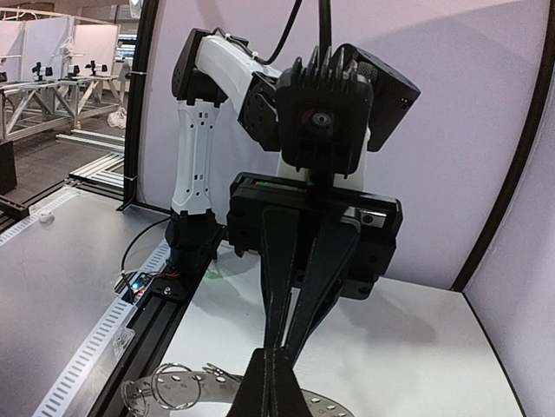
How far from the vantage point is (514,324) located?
0.51 m

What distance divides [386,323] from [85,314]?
596 mm

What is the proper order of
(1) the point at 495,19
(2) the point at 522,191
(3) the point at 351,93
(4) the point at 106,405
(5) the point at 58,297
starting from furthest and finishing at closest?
(2) the point at 522,191 → (1) the point at 495,19 → (5) the point at 58,297 → (4) the point at 106,405 → (3) the point at 351,93

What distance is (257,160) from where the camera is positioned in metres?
0.71

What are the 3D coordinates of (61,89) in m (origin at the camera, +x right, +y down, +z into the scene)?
(-2.926, -1.682, 3.215)

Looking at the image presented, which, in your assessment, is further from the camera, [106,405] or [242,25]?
[242,25]

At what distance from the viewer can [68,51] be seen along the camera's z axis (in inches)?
118.33

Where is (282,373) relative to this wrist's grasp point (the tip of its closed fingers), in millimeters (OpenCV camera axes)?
(3, -6, -19)

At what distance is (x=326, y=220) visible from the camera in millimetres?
149

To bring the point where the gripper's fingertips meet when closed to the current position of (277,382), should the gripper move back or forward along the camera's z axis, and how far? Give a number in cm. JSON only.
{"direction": "back", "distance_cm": 2.3}

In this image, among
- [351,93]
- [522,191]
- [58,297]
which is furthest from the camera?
[522,191]

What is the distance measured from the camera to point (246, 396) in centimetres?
6.4

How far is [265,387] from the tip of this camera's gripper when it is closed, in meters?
0.03

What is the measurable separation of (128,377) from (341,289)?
36.5cm

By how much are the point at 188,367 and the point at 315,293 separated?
368mm

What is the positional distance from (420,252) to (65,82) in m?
4.22

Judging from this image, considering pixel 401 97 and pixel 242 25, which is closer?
pixel 401 97

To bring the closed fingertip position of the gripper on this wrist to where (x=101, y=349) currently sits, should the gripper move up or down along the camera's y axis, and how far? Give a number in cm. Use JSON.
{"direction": "down", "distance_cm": 16.6}

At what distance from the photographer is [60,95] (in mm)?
3116

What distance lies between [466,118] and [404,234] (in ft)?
1.13

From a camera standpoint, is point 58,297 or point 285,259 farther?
point 58,297

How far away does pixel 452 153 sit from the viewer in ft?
2.08

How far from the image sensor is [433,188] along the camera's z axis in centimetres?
67.9

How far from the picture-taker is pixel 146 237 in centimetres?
67.3

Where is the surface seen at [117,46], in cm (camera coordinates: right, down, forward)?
(-231.6, -247.0, 364.1)

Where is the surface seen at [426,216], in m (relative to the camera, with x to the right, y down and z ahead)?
(0.413, 0.020, 0.711)

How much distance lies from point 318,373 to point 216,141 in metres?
0.55
